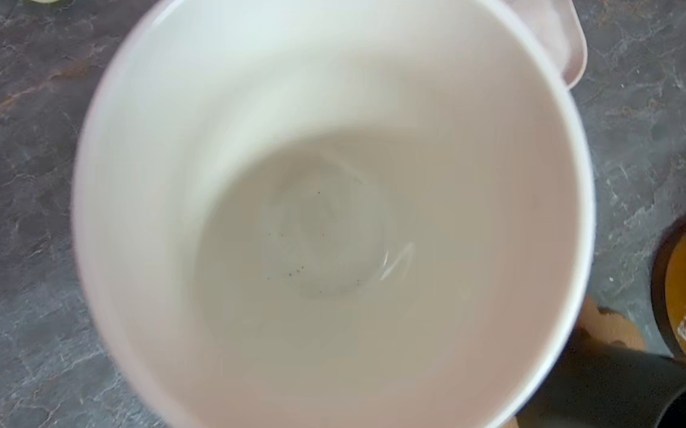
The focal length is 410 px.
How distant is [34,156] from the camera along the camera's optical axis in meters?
0.25

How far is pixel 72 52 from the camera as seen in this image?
0.861 ft

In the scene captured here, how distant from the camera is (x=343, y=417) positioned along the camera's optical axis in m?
0.08

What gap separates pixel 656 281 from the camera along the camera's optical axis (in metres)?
0.29

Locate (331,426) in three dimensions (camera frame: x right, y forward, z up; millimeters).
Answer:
(-2, 73, -35)

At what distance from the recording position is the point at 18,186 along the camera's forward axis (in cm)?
24.9

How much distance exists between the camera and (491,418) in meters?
0.06

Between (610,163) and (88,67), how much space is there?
1.207 ft

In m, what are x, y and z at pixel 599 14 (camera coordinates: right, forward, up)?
(0.199, 0.315, 0.145)

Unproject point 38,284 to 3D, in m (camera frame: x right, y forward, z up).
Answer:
(-0.183, 0.244, -0.039)

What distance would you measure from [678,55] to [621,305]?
19.0 cm

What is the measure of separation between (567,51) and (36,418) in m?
0.41

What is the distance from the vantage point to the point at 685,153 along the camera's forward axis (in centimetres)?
30.9

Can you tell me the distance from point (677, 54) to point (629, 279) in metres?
0.17

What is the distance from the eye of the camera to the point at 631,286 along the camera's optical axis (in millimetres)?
291

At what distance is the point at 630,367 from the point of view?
20.3cm

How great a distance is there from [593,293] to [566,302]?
26.3 cm
